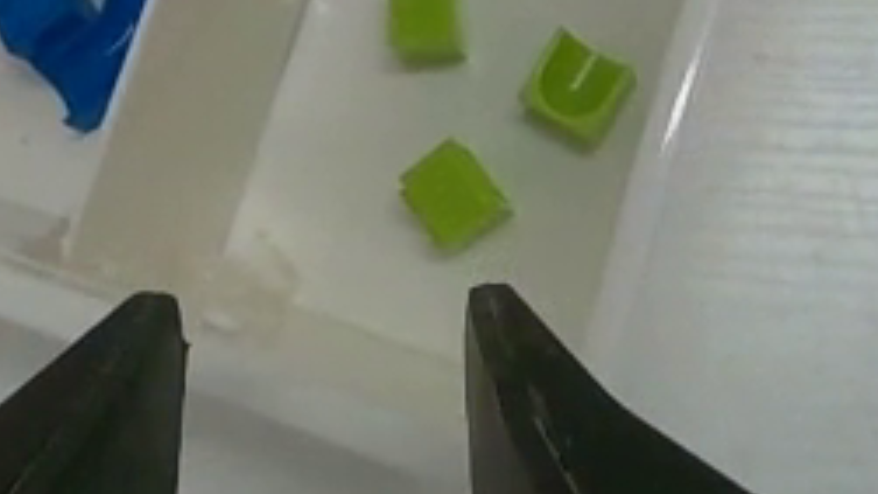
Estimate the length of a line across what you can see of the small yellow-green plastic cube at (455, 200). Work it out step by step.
Real size ≈ 1.8 cm
Endpoints: (423, 156), (480, 235)
Size in the image = √((480 − 423)² + (235 − 156)²) = 97 px
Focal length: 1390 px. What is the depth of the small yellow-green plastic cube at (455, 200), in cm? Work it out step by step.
Distance = focal length × real size / size in the image = 1390 × 1.8 / 97 = 25.8 cm
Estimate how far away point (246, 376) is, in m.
0.18
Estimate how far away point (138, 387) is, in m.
0.12
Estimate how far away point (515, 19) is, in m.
0.27
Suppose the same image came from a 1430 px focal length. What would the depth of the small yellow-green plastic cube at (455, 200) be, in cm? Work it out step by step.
Distance = focal length × real size / size in the image = 1430 × 1.8 / 97 = 26.5 cm
